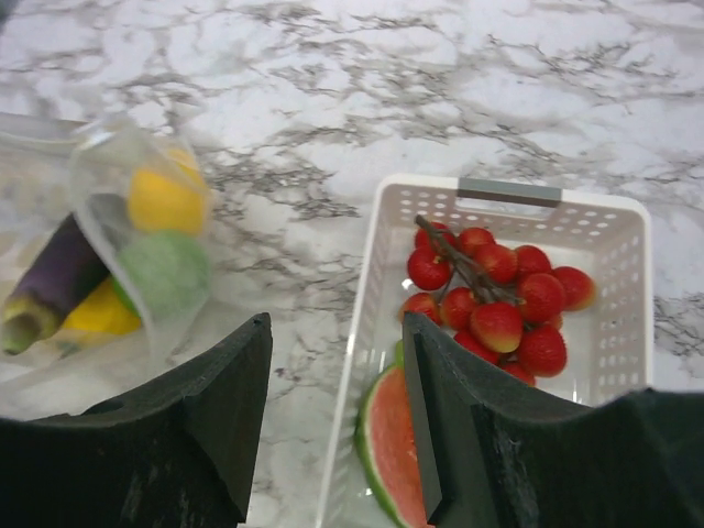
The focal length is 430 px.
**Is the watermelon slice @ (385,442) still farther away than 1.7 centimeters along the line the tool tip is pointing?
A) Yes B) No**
A)

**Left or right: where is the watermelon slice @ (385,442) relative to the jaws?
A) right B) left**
A)

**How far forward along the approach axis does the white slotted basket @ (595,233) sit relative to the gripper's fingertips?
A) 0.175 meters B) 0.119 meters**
A)

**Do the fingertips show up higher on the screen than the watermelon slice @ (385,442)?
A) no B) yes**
B)

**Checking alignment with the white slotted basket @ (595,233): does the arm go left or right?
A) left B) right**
B)

